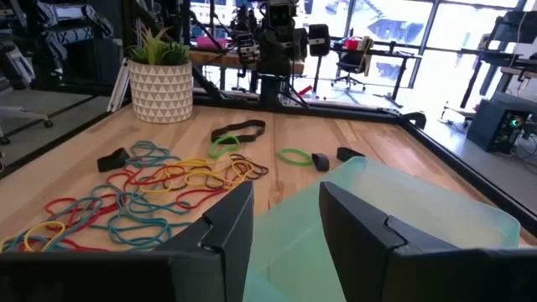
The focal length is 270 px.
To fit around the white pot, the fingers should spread 12 centimeters.
